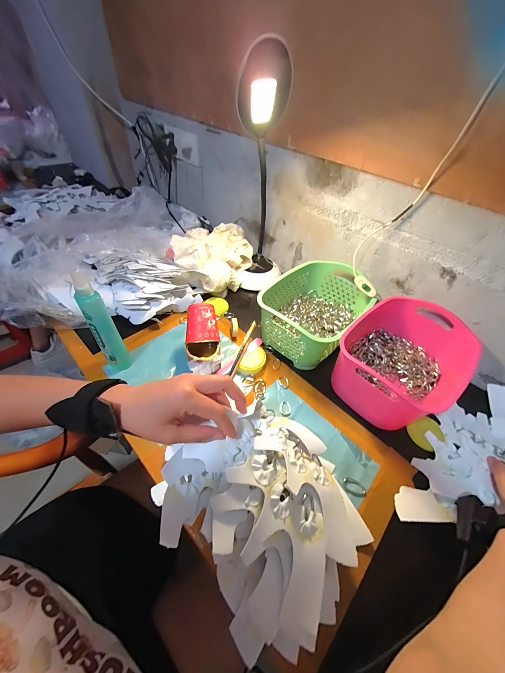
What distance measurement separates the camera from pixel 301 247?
0.732 meters

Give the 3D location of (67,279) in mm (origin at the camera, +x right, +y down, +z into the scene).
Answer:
(-418, -130, 566)

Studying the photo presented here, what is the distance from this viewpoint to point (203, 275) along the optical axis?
63.7cm

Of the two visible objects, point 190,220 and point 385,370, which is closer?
point 385,370

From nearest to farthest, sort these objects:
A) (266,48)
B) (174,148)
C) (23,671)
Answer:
1. (23,671)
2. (266,48)
3. (174,148)

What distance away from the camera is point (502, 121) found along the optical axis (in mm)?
346

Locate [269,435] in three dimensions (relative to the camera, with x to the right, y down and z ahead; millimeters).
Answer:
(22, 130, 326)

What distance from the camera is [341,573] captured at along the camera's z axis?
32.2 cm

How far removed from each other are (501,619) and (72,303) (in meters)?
0.790

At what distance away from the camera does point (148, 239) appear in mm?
744

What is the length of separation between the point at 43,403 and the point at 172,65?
85.9 cm

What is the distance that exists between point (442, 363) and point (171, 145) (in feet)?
3.312

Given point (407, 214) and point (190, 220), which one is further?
point (190, 220)

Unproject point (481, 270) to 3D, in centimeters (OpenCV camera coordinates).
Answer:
(42.3, -12.2, 46.1)

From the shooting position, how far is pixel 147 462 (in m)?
0.394

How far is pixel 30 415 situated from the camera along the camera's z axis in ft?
0.907

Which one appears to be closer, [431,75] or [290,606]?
[290,606]

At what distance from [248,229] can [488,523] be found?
2.829 ft

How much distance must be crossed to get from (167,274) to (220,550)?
1.806 ft

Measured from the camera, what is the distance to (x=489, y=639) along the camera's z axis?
21.0cm

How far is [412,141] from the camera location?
423 mm

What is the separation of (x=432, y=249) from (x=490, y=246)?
0.283ft

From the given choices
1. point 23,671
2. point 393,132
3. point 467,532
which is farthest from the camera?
point 393,132
